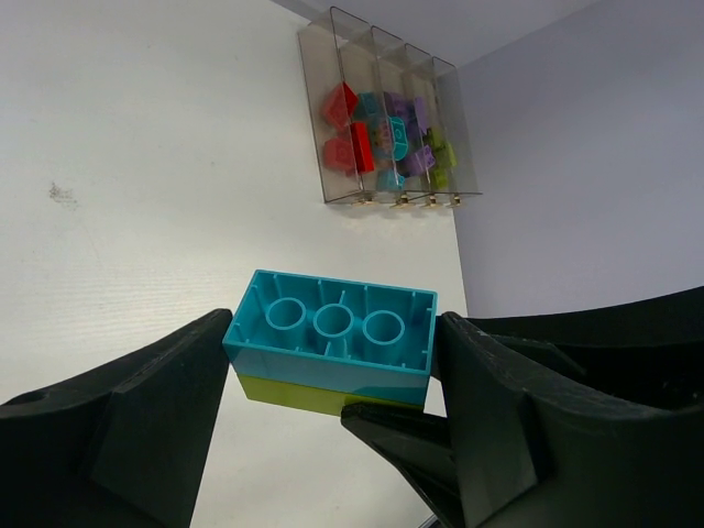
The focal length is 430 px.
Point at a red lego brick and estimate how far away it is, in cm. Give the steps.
Location: (358, 129)
Edge pixels: (358, 123), (366, 171)
Size in the image = √((366 − 358)² + (171 − 123)²) = 49 px
Real size ≈ 6.3 cm
Depth = focal length × real size / size in the image = 430 × 6.3 / 49 = 55.3 cm
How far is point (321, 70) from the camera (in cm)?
54.0
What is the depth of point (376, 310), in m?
0.143
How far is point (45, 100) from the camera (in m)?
0.321
